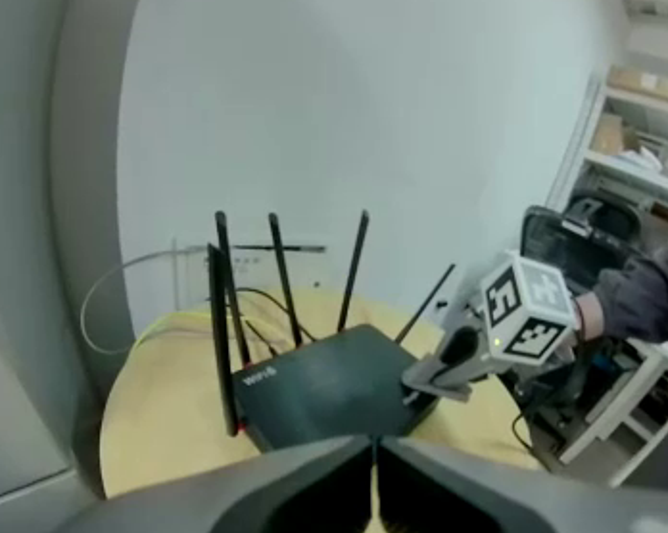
<question>For my depth test, please say which of the spot at (382, 267) and the spot at (561, 300) is the farther object.</question>
<answer>the spot at (382, 267)</answer>
<question>For my depth test, please say which of the spot at (252, 447) and the router at (327, 382) is the farther object.</question>
<answer>the router at (327, 382)</answer>
<question>For my depth test, please say which of the spot at (582, 338) and the spot at (411, 403) is the farther object.</question>
<answer>the spot at (411, 403)</answer>
<question>For my depth test, please say which of the spot at (572, 393) and the spot at (603, 334) is the farther object.</question>
<answer>the spot at (572, 393)</answer>
